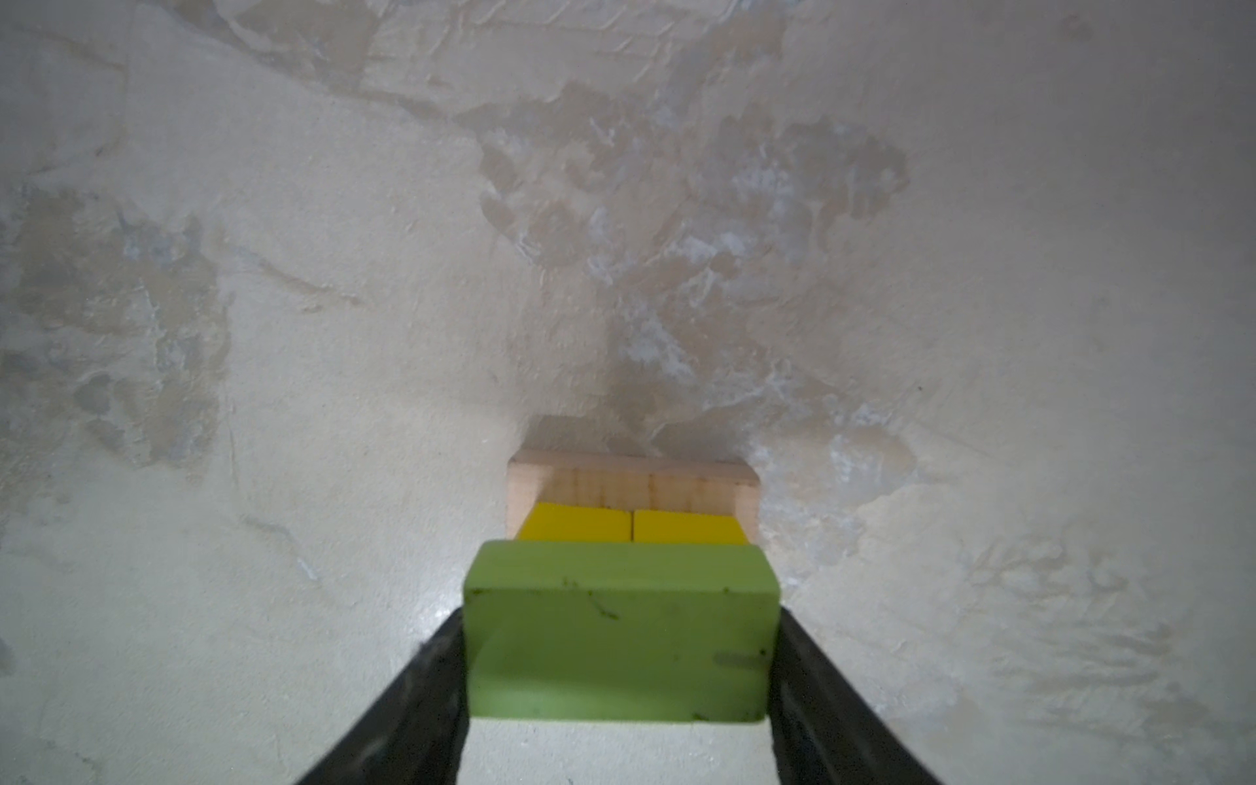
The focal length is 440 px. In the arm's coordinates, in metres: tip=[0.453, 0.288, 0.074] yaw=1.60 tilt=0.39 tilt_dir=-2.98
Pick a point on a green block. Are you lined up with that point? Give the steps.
Green block: pixel (608, 630)
Where the gripper would land: (615, 639)
Error right in the picture: about -0.001 m
Error up in the picture: about 0.007 m
Picture right, in the arm's axes = (cos(yaw), sin(yaw)) = (cos(1.60), sin(1.60)) = (-0.029, 1.000)
Picture up, in the arm's axes = (-sin(yaw), cos(yaw)) = (-1.000, -0.029)
Move = error right * picture right + error up * picture up = -0.001 * (-0.029, 1.000) + 0.007 * (-1.000, -0.029) = (-0.007, -0.001) m
Target = tip + move = (0.453, 0.288) + (-0.007, -0.001) = (0.446, 0.287) m
Length of the move = sqrt((-0.007)^2 + (-0.001)^2) = 0.007 m
Lined up (within 0.02 m)? 0.007 < 0.02, so yes
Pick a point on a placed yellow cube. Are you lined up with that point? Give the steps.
Placed yellow cube: pixel (656, 527)
Where the gripper would land: (615, 639)
Error right in the picture: about 0.009 m
Error up in the picture: about 0.012 m
Picture right, in the arm's axes = (cos(yaw), sin(yaw)) = (cos(1.60), sin(1.60)) = (-0.029, 1.000)
Picture up, in the arm's axes = (-sin(yaw), cos(yaw)) = (-1.000, -0.029)
Move = error right * picture right + error up * picture up = 0.009 * (-0.029, 1.000) + 0.012 * (-1.000, -0.029) = (-0.012, 0.009) m
Target = tip + move = (0.453, 0.288) + (-0.012, 0.009) = (0.441, 0.297) m
Length of the move = sqrt((-0.012)^2 + 0.009^2) = 0.015 m
Lined up (within 0.02 m)? 0.015 < 0.02, so yes
